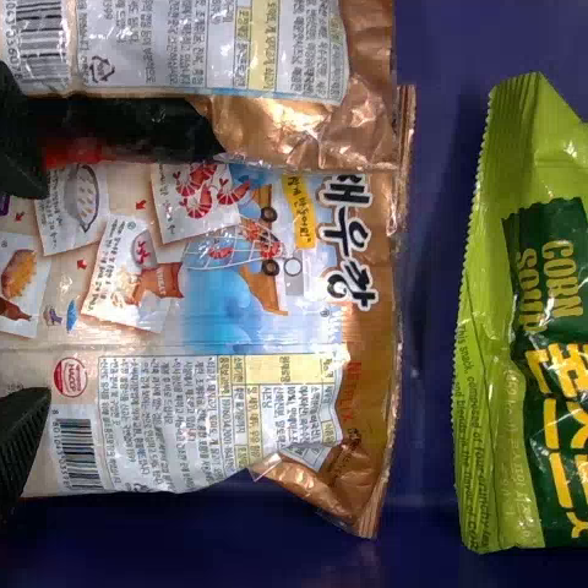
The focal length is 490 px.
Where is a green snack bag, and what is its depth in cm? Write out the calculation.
Position in the image: (534, 374)
Opposite edges: (534, 74), (534, 546)
Apparent span = 546 - 74 = 472 px
Actual span: about 16.0 cm
Distance from the camera = focal length * actual span / apparent span = 490 * 16.0 / 472 = 16.6 cm
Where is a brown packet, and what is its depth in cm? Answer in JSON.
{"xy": [298, 134], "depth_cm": 15.3}
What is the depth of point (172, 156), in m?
0.166
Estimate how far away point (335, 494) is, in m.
0.185
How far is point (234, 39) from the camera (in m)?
0.150
